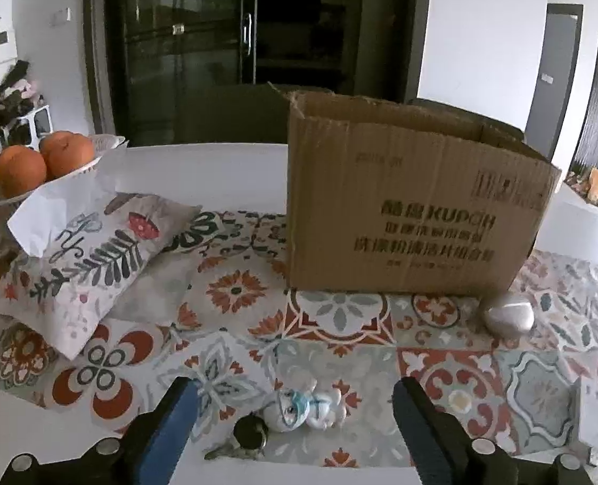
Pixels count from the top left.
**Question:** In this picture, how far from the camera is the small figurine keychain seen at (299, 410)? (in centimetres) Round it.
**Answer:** 17 cm

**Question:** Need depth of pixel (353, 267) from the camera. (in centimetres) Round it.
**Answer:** 27 cm

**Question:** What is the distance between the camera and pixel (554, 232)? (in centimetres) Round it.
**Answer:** 45 cm

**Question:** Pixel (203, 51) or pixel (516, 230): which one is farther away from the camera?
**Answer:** pixel (203, 51)

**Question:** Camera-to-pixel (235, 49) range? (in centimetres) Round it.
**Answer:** 132 cm

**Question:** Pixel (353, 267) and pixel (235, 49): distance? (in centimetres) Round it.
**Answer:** 144 cm

